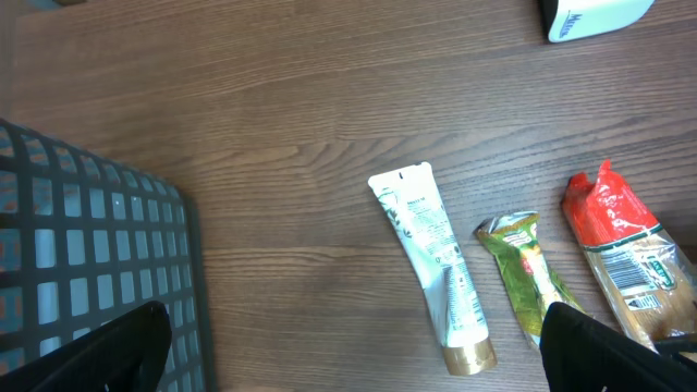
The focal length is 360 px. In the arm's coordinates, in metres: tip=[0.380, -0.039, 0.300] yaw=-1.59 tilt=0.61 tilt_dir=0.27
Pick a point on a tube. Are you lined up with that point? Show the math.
Tube: at (405, 188)
Spot straight below the gripper: (402, 262)
Error right in the image: about 0.006 m
Error up in the image: about 0.078 m
Image right, in the arm's axes = (cos(yaw), sin(yaw)) = (cos(-1.59), sin(-1.59)) = (-0.019, -1.000)
Image up, in the arm's axes = (-sin(yaw), cos(yaw)) = (1.000, -0.019)
Move = error right * image right + error up * image up = 0.006 * (-0.019, -1.000) + 0.078 * (1.000, -0.019) = (0.078, -0.007) m
Goal = tip + move = (0.380, -0.039) + (0.078, -0.007) = (0.458, -0.046) m
Length of the move = sqrt(0.078^2 + (-0.007)^2) = 0.078 m
Lined up (within 0.02 m)? 0.078 >= 0.02, so no
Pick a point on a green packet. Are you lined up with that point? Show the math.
Green packet: at (506, 233)
Spot straight below the gripper: (402, 262)
Error right in the image: about 0.098 m
Error up in the image: about 0.031 m
Image right, in the arm's axes = (cos(yaw), sin(yaw)) = (cos(-1.59), sin(-1.59)) = (-0.019, -1.000)
Image up, in the arm's axes = (-sin(yaw), cos(yaw)) = (1.000, -0.019)
Move = error right * image right + error up * image up = 0.098 * (-0.019, -1.000) + 0.031 * (1.000, -0.019) = (0.029, -0.099) m
Goal = tip + move = (0.380, -0.039) + (0.029, -0.099) = (0.409, -0.138) m
Length of the move = sqrt(0.029^2 + (-0.099)^2) = 0.103 m
Lined up (within 0.02 m)? 0.103 >= 0.02, so no
